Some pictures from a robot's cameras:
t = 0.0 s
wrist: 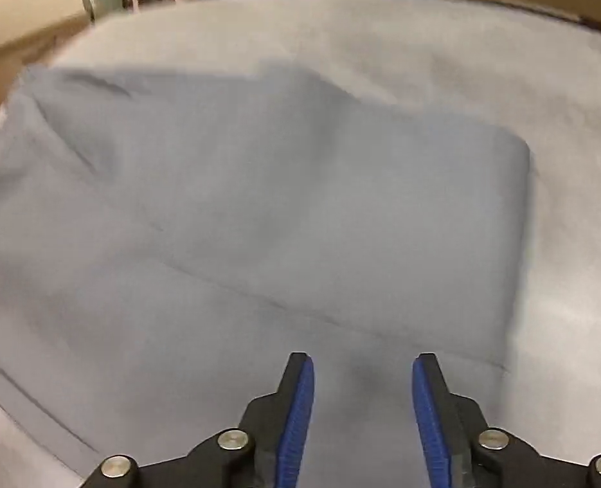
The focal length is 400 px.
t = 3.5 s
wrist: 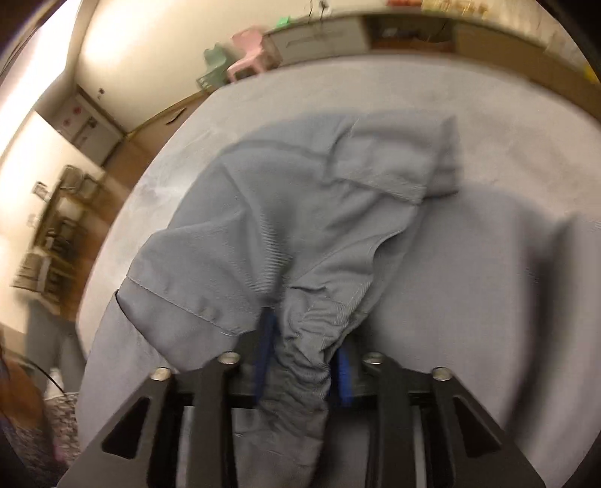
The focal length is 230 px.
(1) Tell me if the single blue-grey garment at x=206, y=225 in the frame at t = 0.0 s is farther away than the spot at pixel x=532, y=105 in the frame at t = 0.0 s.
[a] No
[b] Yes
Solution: [a] No
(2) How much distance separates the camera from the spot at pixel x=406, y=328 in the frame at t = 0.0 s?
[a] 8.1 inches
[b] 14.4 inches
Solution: [a] 8.1 inches
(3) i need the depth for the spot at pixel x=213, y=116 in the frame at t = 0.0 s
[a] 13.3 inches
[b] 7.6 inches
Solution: [a] 13.3 inches
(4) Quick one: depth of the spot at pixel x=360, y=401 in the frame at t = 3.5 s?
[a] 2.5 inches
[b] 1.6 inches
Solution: [a] 2.5 inches
